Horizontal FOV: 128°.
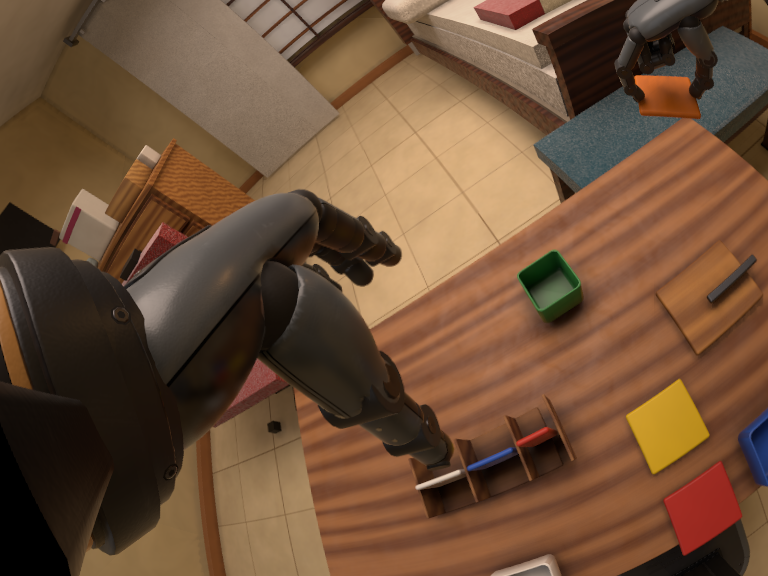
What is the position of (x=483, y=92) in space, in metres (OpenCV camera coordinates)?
(0.721, -1.417, 2.148)

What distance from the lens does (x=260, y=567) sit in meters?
1.516

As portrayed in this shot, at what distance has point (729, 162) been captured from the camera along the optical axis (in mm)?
379

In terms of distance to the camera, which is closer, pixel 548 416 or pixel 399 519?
pixel 548 416

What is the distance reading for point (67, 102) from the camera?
89.58 inches

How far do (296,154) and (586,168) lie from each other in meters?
3.237

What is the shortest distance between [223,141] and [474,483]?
376.8cm

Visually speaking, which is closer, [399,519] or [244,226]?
[244,226]

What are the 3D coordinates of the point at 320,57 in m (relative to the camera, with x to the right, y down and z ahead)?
(-0.668, -2.425, 3.021)

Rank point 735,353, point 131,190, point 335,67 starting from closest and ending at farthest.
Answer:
point 735,353 → point 131,190 → point 335,67

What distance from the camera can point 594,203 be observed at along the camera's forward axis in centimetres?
53.8

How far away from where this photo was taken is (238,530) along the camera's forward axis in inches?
68.45

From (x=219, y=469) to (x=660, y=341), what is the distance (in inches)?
104.78

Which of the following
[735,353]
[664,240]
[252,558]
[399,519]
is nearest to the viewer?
[735,353]

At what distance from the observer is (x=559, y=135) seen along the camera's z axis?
1.023m

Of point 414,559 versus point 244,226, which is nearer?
point 244,226

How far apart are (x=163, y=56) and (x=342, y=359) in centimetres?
372.0

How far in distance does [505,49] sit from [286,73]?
95.35 inches

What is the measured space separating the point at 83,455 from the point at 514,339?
57.4 centimetres

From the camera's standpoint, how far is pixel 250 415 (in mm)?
2121

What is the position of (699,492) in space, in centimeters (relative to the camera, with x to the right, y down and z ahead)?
(41.7, 27.0, 25.8)

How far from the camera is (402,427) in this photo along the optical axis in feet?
0.380

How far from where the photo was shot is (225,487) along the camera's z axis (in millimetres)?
1975
